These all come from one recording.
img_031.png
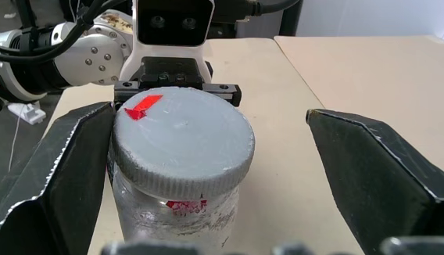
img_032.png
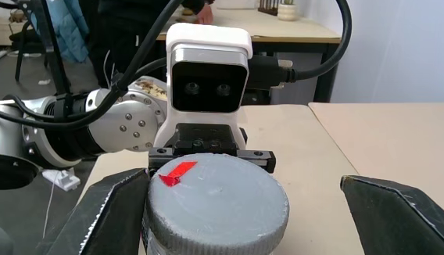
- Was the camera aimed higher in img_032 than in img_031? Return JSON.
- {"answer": "yes"}
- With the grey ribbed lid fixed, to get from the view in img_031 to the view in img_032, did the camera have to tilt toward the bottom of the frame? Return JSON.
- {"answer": "no"}
